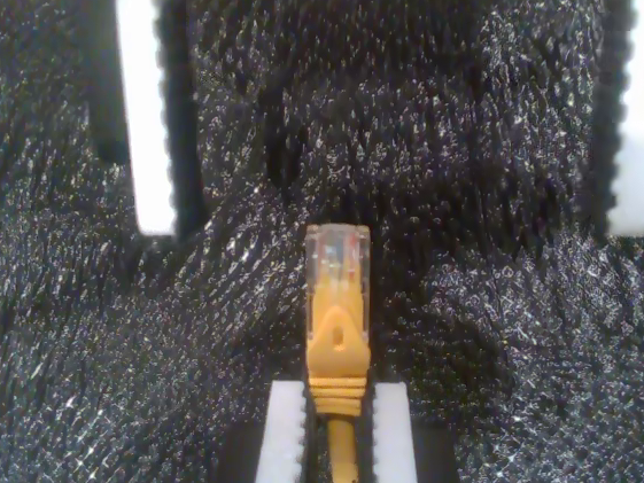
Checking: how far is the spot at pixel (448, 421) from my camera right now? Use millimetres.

349 mm

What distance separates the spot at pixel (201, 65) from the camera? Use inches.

15.4 in

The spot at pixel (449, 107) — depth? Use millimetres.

369 mm

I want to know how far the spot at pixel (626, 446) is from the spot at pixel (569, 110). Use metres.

0.170 m

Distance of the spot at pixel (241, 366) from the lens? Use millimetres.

366 mm

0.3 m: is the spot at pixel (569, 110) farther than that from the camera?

yes

